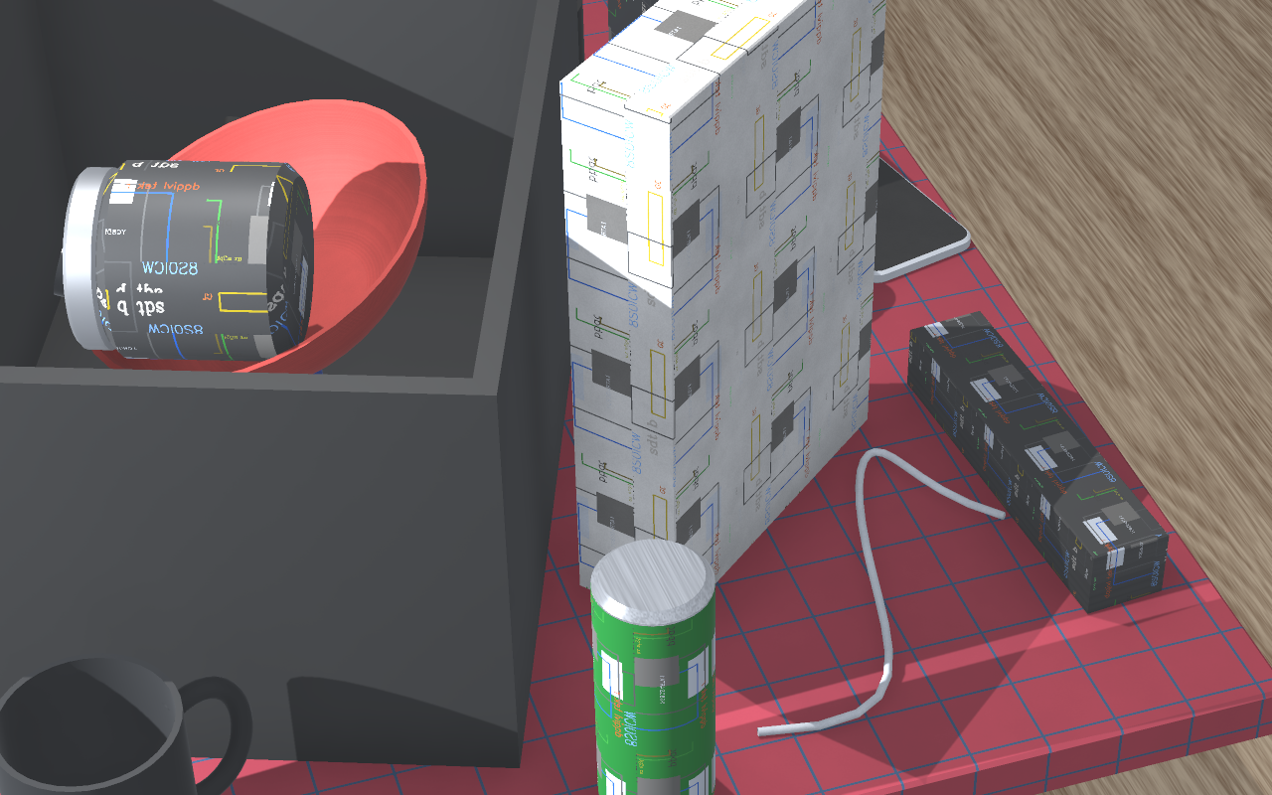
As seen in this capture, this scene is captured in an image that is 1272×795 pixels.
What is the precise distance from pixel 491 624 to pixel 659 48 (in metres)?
0.262

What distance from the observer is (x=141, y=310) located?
1.234 m

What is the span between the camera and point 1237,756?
213.7cm

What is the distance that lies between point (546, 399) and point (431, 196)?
0.235m

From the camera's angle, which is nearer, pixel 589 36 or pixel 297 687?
pixel 297 687

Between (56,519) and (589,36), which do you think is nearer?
(56,519)

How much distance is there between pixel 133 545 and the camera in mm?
1221

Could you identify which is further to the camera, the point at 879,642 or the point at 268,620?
the point at 879,642

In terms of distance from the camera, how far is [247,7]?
59.14 inches

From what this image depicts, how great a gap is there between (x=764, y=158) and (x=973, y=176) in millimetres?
1496

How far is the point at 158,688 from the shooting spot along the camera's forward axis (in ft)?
3.959

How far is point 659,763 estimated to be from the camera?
1.232 meters

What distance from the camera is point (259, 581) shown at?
1.230 metres

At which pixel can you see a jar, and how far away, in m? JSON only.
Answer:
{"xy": [189, 259], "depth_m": 1.226}

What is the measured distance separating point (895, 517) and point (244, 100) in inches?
16.75

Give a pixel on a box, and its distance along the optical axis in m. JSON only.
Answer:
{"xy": [718, 264], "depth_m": 1.268}

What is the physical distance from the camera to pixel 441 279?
158.1 cm

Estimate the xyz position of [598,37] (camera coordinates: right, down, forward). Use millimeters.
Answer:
(-24, -227, 1782)

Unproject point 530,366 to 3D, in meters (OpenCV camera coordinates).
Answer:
(-0.048, -0.014, 1.294)
